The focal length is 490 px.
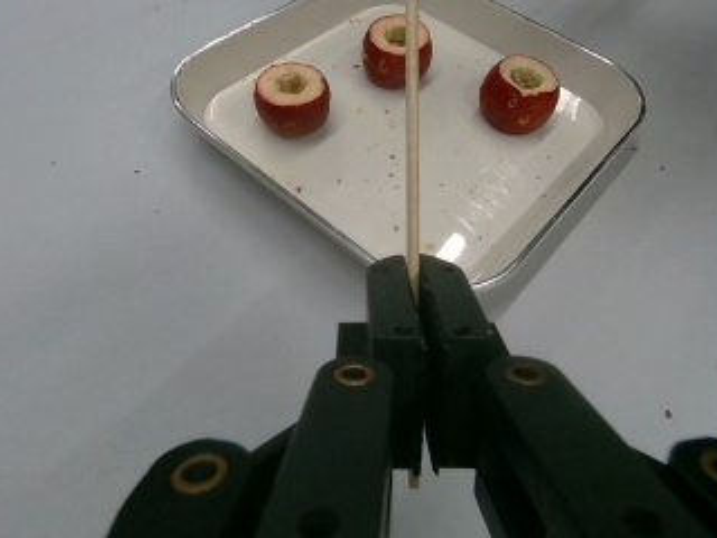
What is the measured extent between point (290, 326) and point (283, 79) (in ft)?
0.320

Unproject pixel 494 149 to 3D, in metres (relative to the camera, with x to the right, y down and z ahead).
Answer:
(0.055, -0.049, 0.198)

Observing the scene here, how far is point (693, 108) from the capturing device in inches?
8.87

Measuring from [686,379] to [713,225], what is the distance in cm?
7.2

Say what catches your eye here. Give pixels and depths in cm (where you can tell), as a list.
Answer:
- tray [514, 193]: 18.6 cm
- thin wooden skewer [413, 135]

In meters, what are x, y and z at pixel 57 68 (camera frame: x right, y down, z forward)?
(-0.133, -0.088, 0.213)

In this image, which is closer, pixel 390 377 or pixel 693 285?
pixel 390 377

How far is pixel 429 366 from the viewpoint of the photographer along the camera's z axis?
0.263 feet

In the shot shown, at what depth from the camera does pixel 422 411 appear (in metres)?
0.078

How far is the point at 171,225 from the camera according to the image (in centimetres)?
17.2

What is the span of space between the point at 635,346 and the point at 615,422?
0.028 m

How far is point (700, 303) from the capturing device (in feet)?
0.550

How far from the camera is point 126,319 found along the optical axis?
15.2 centimetres

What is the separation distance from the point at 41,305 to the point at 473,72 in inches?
7.79

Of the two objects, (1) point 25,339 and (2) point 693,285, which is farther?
(2) point 693,285

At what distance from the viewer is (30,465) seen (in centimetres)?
12.8

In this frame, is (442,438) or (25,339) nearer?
(442,438)

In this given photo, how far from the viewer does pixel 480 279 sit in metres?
0.164
